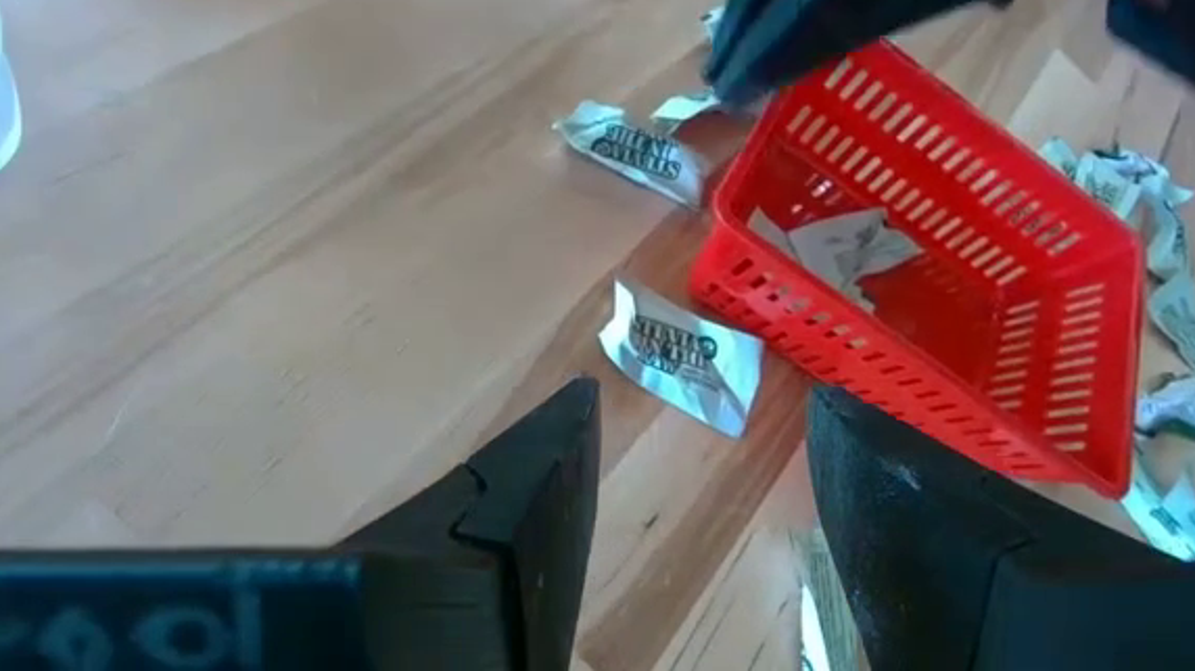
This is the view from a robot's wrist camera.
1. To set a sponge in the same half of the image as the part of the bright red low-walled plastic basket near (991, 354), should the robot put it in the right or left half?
Right.
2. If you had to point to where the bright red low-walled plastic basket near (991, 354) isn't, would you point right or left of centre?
Left.
